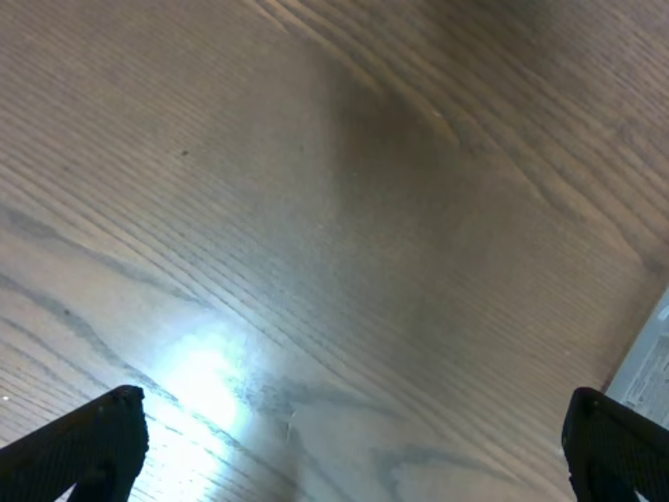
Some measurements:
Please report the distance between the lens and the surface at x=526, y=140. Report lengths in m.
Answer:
0.310m.
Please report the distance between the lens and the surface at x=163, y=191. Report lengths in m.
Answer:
0.300m.
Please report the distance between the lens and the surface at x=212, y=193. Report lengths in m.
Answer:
0.301m.
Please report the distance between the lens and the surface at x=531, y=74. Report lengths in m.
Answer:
0.308m.
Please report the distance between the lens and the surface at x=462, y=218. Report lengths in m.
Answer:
0.311m.
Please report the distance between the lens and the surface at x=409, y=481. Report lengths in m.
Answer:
0.320m.
